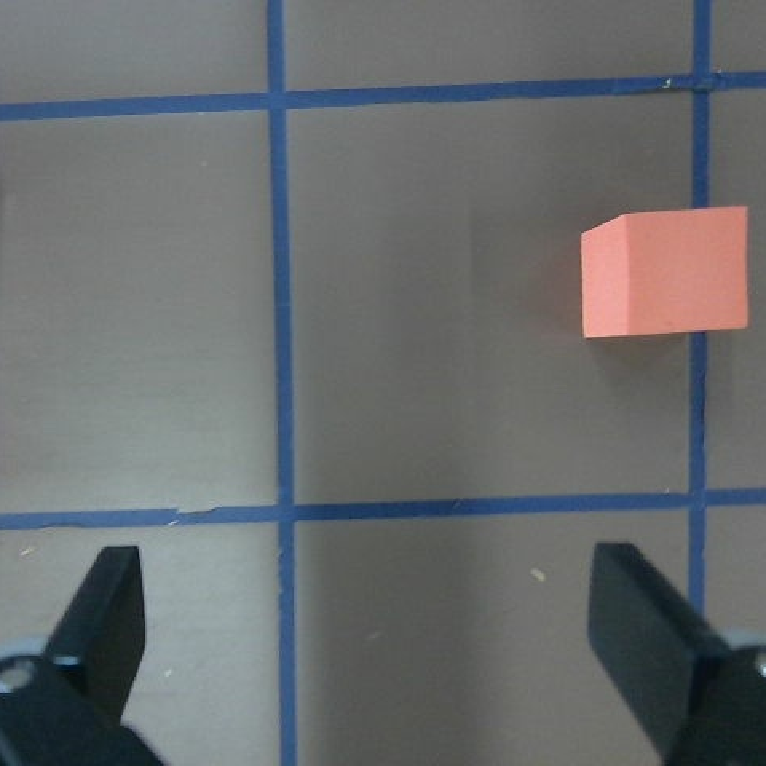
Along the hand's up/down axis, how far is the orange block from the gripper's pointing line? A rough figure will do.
Aligning the fingers with the orange block, as seen in the wrist camera, takes a vertical move of 2 in up.

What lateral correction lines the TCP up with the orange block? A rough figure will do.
The off-center distance of the orange block from the gripper centerline is 6 in to the right.

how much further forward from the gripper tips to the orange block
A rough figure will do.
The along-axis distance from the fingertips to the orange block works out to 9 in.

